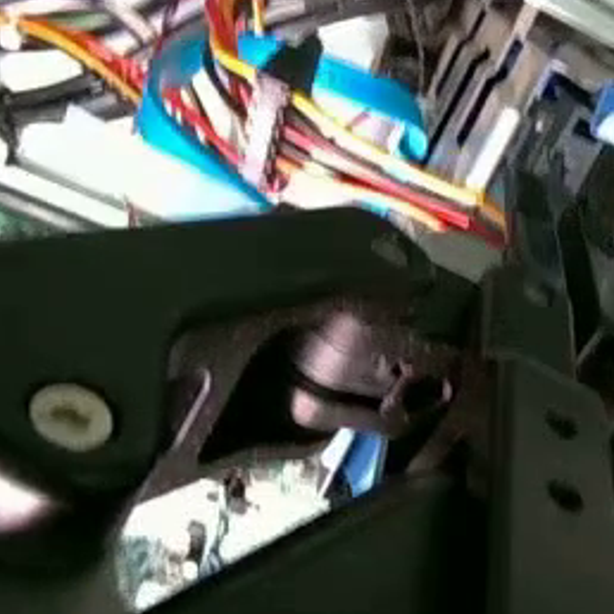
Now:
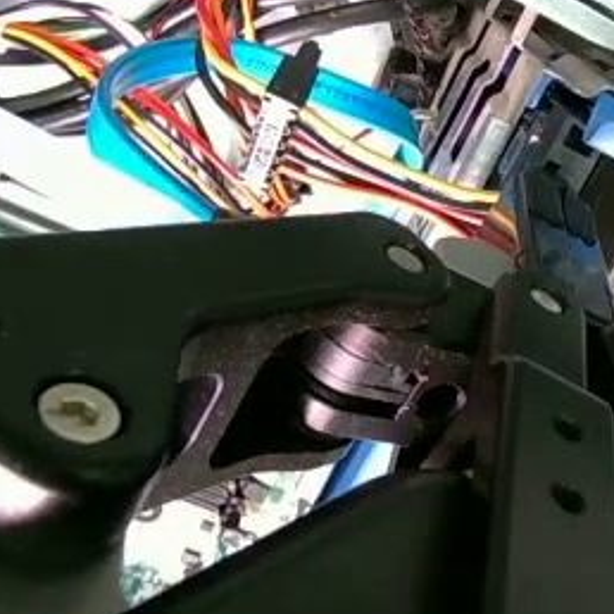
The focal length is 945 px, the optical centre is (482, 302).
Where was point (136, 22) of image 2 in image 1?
[139, 10]
